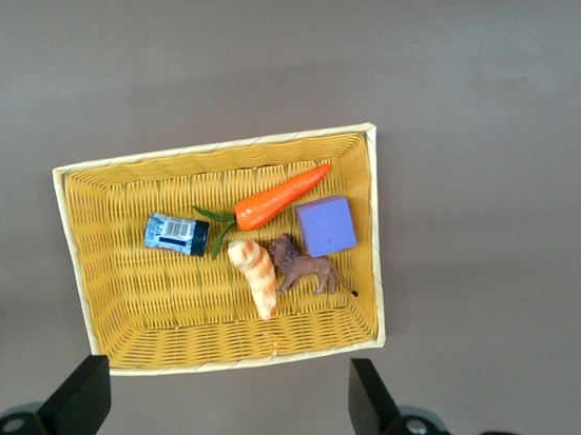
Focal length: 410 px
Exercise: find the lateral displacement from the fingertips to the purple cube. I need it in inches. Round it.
4 inches right

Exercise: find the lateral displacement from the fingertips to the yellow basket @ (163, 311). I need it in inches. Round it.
5 inches left

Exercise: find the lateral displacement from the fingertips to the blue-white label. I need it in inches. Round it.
4 inches left

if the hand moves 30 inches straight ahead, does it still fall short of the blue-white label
nope

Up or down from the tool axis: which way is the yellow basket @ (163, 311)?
down

